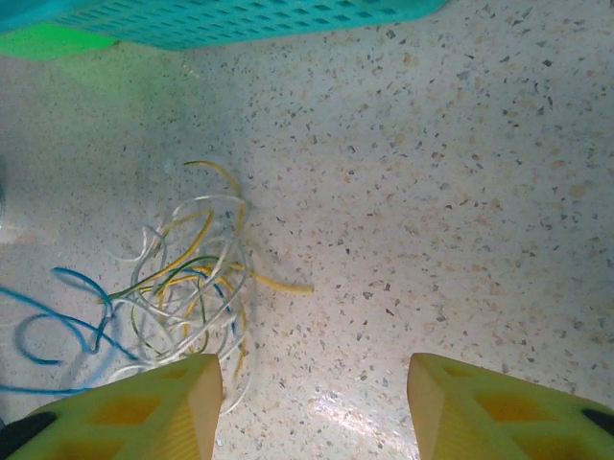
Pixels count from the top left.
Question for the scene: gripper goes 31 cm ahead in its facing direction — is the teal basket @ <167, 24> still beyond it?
no
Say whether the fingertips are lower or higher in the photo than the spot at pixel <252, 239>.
lower
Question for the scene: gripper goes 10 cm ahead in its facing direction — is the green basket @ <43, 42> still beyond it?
yes
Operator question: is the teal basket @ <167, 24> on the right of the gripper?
no
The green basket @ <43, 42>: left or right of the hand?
left
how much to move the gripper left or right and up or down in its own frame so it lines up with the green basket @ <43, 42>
21.7 cm left, 7.8 cm up
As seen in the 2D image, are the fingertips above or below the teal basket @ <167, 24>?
below
